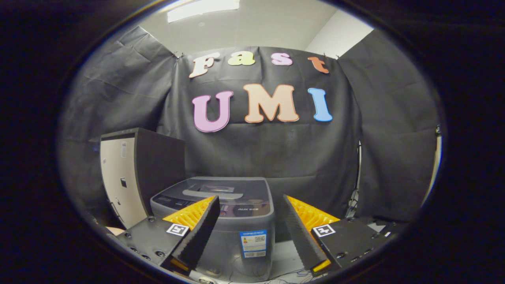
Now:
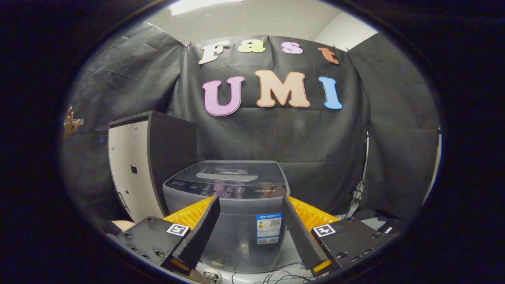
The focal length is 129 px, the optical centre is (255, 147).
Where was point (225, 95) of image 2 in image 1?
[214, 111]
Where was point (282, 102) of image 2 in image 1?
[271, 117]
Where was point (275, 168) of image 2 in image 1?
[263, 186]
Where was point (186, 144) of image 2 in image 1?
[174, 161]
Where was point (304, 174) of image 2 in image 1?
[296, 189]
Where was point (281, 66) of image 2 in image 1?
[270, 79]
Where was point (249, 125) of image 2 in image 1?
[237, 141]
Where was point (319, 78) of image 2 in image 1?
[309, 89]
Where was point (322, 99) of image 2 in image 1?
[312, 111]
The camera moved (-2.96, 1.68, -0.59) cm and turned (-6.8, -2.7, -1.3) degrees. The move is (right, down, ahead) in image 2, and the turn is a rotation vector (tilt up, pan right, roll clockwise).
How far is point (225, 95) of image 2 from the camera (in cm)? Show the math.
Same point in image 1: (214, 111)
Lens distortion: too large to triangulate
Estimated depth ≈ 77.3 cm
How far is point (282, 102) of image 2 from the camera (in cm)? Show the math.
Same point in image 1: (271, 117)
Lens distortion: too large to triangulate
Estimated depth ≈ 72.3 cm
